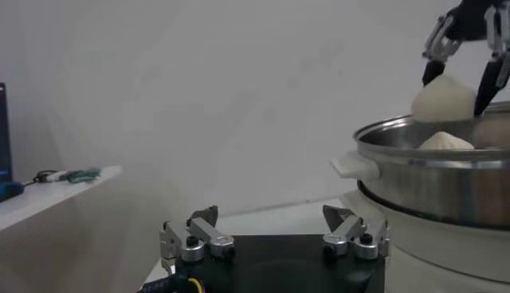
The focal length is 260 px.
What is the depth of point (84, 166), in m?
0.73
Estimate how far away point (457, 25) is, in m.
0.32
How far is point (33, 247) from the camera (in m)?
0.78
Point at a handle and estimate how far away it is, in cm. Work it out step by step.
Position in the image: (355, 167)
Endpoints: (332, 165), (376, 165)
Span in pixels = 376 - 332 = 44 px
Actual span ≈ 5.8 cm
Distance from the camera = focal length × actual span / span in pixels = 260 × 5.8 / 44 = 34.3 cm
